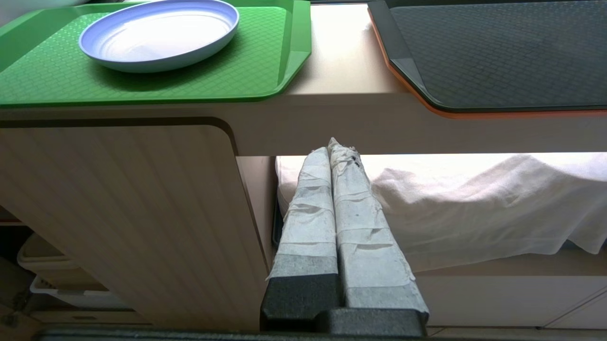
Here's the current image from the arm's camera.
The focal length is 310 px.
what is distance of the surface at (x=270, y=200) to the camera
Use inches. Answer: 26.1 inches
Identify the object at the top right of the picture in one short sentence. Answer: It is a dark tray with an orange edge.
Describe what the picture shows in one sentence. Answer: A gripper with fingers wrapped in whitish tape points toward a pale counter holding a green tray with a plate on it and a dark tray, with white cloth visible below.
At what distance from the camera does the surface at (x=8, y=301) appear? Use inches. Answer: 35.0 inches
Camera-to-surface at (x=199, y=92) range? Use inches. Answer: 13.0 inches
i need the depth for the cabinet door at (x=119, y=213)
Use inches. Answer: 19.5 inches
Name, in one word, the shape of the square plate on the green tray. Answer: Round
